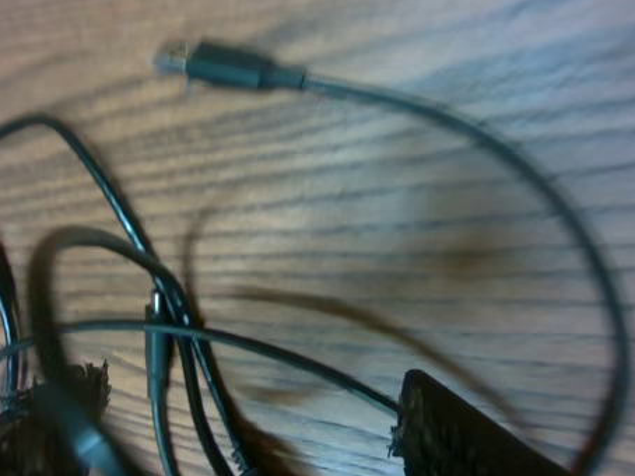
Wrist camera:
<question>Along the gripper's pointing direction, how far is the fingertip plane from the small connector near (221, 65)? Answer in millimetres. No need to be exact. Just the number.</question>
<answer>78</answer>
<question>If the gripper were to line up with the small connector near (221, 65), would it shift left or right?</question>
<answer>left</answer>
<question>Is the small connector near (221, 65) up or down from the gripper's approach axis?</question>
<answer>up</answer>
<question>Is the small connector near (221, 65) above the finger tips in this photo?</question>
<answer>yes</answer>
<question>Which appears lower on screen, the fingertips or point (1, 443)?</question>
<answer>point (1, 443)</answer>
